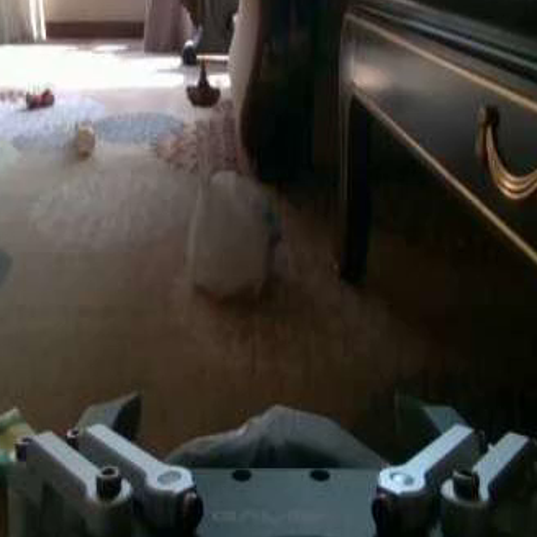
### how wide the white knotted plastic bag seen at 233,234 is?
About 17.3 cm

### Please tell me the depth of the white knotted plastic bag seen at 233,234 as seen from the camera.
About 104.0 cm

